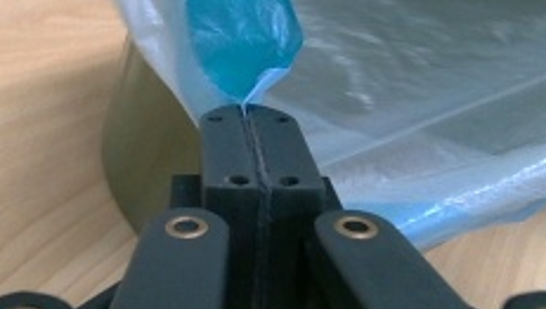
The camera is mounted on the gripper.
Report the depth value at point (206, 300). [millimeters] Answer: About 62 mm
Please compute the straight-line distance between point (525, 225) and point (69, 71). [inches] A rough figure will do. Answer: About 13 in
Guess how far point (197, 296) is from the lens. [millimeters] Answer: About 63 mm
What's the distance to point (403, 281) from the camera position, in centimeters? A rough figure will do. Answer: About 7 cm
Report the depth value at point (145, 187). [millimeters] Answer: About 206 mm
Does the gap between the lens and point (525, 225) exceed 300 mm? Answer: Yep
